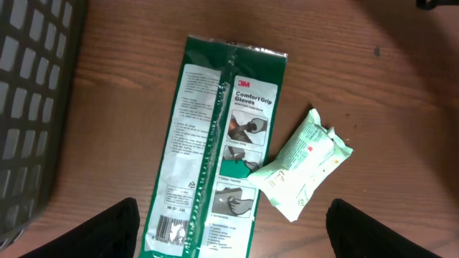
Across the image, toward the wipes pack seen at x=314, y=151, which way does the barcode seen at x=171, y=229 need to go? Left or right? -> right
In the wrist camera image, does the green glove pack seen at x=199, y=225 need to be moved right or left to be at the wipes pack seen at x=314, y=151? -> right
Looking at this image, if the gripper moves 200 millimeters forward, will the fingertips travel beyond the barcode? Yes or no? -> Yes.
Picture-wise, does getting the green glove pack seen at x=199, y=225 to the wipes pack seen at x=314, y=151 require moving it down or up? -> up
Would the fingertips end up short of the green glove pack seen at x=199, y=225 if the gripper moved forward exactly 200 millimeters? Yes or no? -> No.
